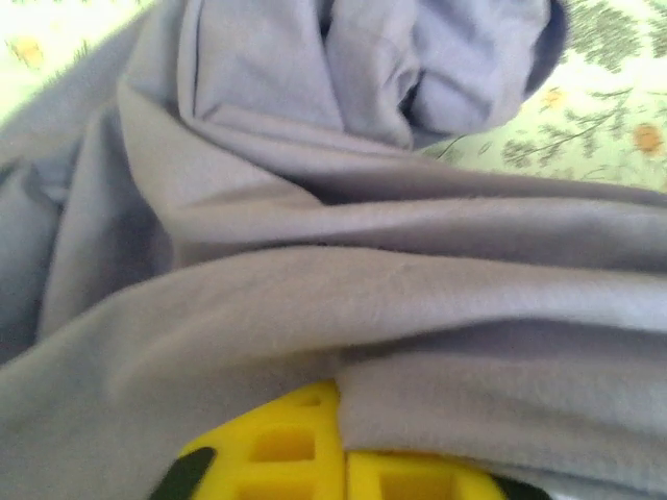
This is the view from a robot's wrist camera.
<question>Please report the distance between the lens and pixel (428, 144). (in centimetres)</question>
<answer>22.2 centimeters</answer>
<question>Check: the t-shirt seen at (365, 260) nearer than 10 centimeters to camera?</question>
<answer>yes</answer>
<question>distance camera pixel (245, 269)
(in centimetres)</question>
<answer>9.4 centimeters</answer>
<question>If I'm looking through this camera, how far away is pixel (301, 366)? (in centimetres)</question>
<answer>8.6 centimeters</answer>
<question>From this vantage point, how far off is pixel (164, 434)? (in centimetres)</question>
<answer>10.5 centimeters</answer>
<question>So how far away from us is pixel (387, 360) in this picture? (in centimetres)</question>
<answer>7.3 centimeters</answer>
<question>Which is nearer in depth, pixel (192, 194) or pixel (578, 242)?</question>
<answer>pixel (578, 242)</answer>
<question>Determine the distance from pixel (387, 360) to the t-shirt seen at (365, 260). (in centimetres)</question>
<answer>2.1 centimeters</answer>
